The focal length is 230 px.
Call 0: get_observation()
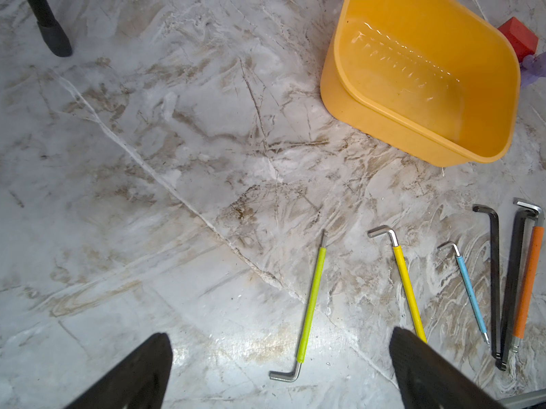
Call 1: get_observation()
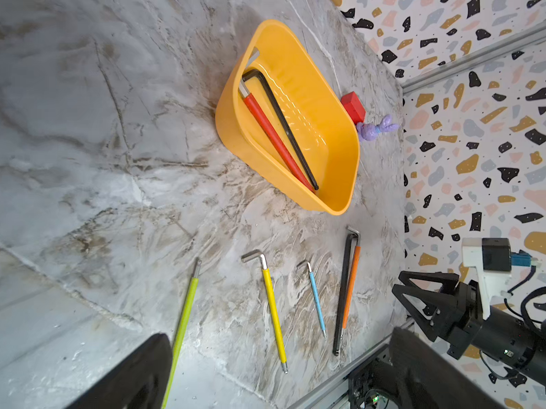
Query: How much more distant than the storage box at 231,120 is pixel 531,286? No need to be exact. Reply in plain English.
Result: 294 millimetres behind.
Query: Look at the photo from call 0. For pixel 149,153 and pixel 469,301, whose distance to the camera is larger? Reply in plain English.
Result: The farther one is pixel 469,301.
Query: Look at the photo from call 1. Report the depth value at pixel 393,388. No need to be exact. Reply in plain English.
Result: 469 millimetres, roughly.
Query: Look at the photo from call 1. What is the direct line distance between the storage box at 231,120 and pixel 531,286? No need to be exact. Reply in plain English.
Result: My estimate is 800 millimetres.
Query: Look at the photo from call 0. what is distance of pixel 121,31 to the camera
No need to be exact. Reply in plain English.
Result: Close to 252 millimetres.
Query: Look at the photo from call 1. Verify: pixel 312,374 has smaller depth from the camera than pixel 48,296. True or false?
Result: false
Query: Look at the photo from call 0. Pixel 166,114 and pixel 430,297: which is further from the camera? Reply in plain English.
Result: Pixel 430,297 lies farther out.
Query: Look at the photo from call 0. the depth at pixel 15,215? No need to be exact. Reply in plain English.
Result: Depth: 216 millimetres.
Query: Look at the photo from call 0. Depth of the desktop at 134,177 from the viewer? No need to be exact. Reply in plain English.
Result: About 239 millimetres.
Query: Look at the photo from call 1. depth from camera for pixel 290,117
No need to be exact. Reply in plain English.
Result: I'd estimate 368 millimetres.
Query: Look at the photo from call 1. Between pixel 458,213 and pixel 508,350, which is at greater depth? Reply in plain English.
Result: Pixel 458,213 is farther.
